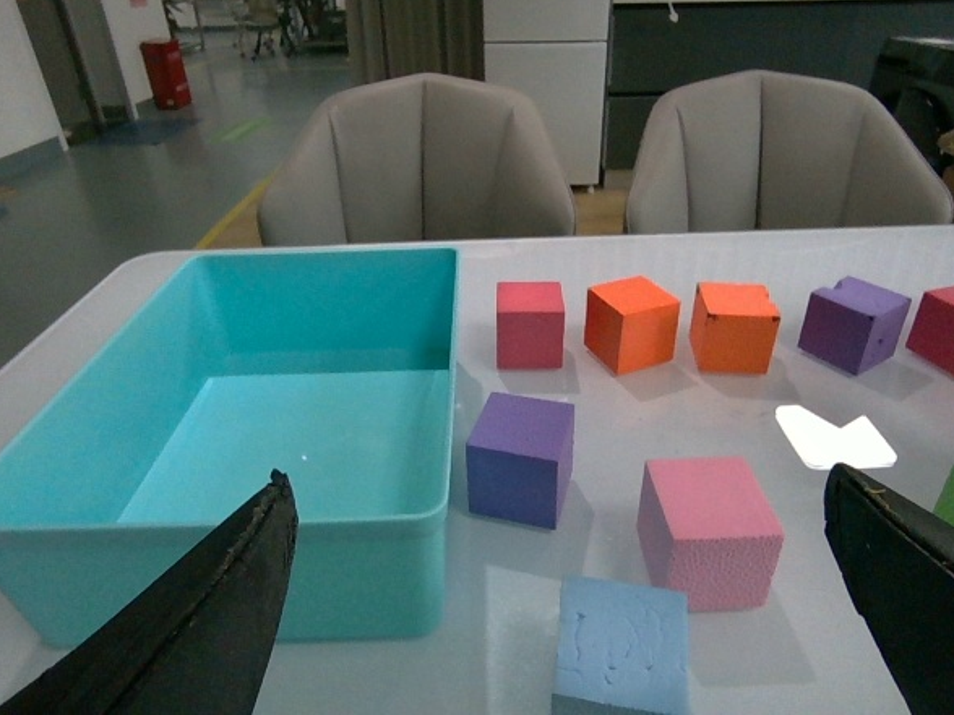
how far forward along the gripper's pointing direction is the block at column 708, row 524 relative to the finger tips 0.168 meters
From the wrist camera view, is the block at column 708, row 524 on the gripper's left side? Nope
